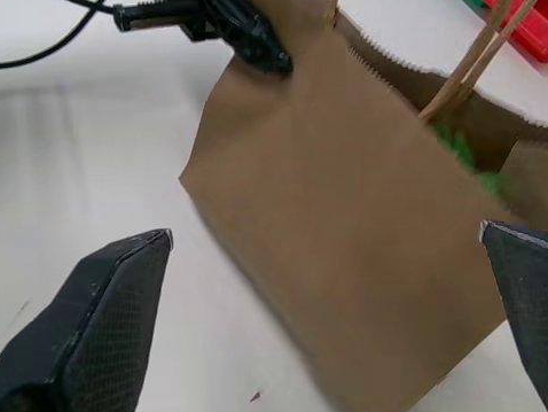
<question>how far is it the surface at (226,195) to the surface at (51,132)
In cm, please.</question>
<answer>15.6</answer>
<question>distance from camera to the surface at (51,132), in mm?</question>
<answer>342</answer>
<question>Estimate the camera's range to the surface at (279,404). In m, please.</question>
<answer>0.257</answer>
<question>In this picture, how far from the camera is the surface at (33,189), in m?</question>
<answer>0.317</answer>
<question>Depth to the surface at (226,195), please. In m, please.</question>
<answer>0.290</answer>
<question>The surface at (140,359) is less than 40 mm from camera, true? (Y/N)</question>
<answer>N.</answer>
